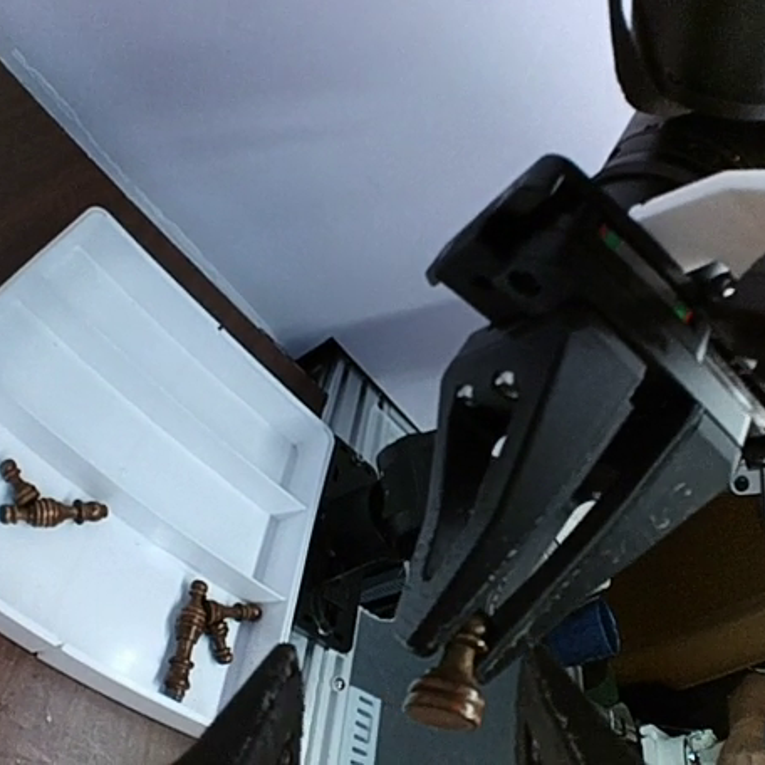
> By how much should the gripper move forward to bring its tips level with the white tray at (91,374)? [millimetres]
I'd say 246 millimetres.
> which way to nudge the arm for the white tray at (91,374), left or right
For the white tray at (91,374), it's left.
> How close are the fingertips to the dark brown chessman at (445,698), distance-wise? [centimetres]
Something like 1.3 centimetres.
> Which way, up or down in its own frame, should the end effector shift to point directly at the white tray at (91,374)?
Go down.
